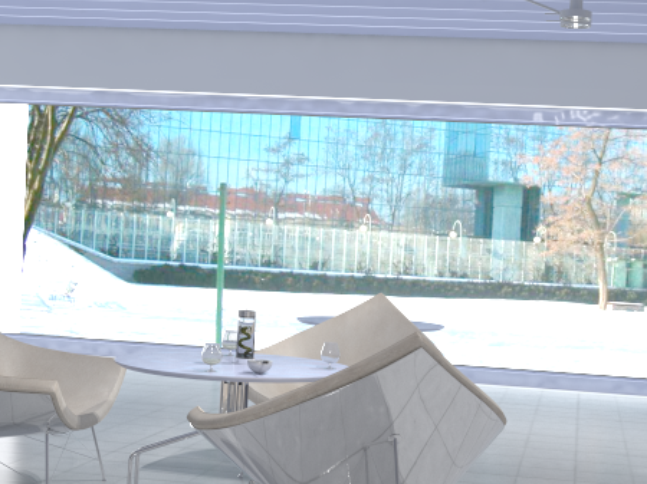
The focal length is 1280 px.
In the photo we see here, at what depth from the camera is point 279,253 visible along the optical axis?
1115 cm

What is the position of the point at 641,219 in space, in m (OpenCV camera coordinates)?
(2.65, -0.19, 10.53)

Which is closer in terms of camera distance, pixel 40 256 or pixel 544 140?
pixel 544 140

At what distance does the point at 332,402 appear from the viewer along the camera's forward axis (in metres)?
3.25

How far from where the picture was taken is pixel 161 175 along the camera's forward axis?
1137cm

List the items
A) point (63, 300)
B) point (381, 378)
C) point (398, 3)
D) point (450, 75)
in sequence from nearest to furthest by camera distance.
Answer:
point (381, 378) < point (398, 3) < point (450, 75) < point (63, 300)

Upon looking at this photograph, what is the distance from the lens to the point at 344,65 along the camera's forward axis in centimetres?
924

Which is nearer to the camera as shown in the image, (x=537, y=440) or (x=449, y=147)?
(x=537, y=440)

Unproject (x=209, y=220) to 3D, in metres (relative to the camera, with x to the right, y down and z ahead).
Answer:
(-1.00, -0.19, 11.28)

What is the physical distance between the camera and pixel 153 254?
1138cm

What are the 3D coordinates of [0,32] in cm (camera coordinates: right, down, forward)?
(-242, -157, 977)

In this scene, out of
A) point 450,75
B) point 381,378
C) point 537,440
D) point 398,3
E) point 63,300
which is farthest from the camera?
point 63,300

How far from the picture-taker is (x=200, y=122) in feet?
37.1

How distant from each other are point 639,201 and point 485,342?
5.71ft

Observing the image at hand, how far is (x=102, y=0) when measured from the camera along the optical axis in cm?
884

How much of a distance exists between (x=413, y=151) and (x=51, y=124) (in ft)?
10.8

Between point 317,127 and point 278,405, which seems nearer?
point 278,405

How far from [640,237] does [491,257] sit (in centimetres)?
125

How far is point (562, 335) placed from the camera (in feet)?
34.9

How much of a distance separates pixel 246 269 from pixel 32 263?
1990mm

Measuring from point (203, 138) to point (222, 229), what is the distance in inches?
31.9

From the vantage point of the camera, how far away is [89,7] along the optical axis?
8.85 metres

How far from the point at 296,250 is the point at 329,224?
370mm
